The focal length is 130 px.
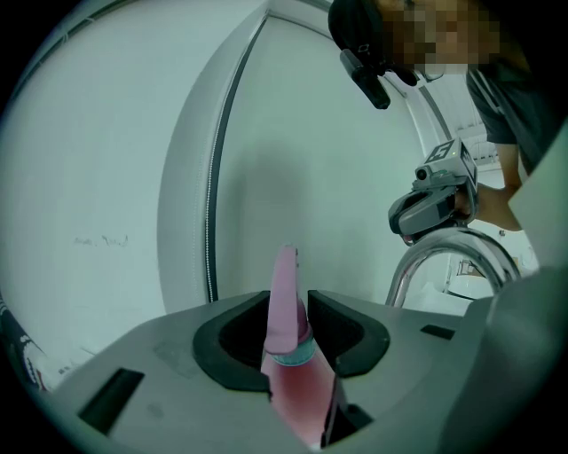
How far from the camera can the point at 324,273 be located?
0.40 metres

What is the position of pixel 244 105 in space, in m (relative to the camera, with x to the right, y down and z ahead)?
(-0.129, -0.385, 0.326)

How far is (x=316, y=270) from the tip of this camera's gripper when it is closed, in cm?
30.7

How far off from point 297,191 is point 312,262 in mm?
215

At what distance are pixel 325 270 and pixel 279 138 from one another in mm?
431

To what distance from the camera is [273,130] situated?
0.36 meters

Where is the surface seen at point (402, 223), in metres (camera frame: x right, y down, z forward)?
(0.148, -0.005, 0.138)

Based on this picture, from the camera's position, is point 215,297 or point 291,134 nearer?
point 215,297

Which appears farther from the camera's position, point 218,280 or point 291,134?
point 291,134

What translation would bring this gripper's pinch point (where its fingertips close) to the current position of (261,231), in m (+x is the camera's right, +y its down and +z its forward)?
(-0.070, -0.040, 0.232)

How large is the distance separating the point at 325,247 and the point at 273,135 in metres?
0.38

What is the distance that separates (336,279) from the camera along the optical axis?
1.370 ft

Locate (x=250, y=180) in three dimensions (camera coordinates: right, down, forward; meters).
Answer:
(-0.091, -0.122, 0.335)

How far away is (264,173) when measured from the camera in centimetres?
34.8

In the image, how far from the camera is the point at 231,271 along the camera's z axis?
31.4 cm

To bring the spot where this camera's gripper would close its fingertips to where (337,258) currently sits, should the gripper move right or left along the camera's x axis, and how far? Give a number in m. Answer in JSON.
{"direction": "right", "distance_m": 0.165}

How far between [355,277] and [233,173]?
20.74 inches

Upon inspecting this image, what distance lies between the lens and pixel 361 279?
1.498ft

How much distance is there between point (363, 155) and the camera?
48.6cm

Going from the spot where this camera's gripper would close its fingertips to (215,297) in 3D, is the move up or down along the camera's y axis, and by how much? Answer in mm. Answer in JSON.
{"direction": "down", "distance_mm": 127}

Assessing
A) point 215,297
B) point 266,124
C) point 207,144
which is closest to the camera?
point 207,144

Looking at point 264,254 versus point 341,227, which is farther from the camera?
point 341,227

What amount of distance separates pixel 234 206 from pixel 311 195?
0.22m

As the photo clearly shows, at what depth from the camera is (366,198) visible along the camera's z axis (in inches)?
18.83

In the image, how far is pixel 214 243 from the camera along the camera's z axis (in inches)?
11.81

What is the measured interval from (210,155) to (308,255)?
375mm

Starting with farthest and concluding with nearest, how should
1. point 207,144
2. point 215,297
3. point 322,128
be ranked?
point 322,128 > point 215,297 > point 207,144
